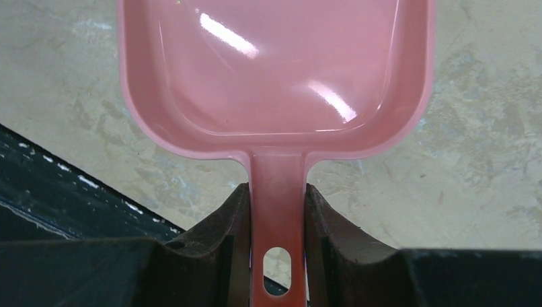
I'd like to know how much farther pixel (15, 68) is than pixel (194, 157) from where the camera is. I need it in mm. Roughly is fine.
101 millimeters

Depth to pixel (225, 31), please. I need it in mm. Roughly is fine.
147 millimeters

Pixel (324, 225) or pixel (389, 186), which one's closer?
pixel (324, 225)

